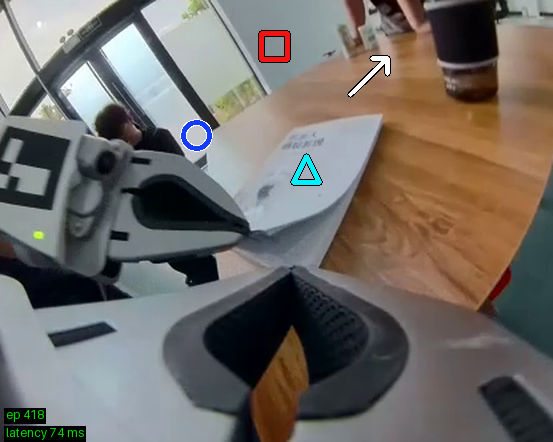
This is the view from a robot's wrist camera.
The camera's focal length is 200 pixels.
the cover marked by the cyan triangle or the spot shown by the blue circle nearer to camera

cover marked by the cyan triangle

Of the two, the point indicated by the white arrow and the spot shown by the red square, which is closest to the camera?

point indicated by the white arrow

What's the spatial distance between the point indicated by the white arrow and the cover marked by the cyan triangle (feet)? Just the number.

1.7

